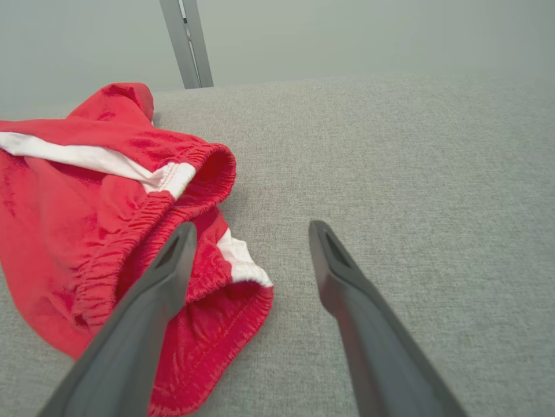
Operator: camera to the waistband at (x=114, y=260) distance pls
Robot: It's roughly 11.5 cm from the lens.
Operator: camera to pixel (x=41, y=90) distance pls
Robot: It's roughly 67.5 cm from the lens.
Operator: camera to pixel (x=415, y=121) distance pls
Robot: It's roughly 27.2 cm from the lens.
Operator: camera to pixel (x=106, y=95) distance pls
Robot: It's roughly 25.6 cm from the lens.
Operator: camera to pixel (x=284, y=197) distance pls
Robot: It's roughly 20.7 cm from the lens.
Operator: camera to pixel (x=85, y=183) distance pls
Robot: It's roughly 17.7 cm from the lens.
